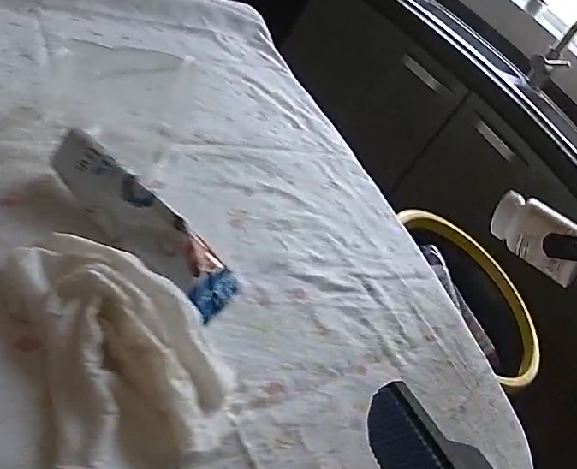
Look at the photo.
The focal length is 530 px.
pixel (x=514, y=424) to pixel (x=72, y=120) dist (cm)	38.8
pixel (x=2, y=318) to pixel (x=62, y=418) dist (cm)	5.3
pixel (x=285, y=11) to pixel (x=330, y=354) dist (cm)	96.4
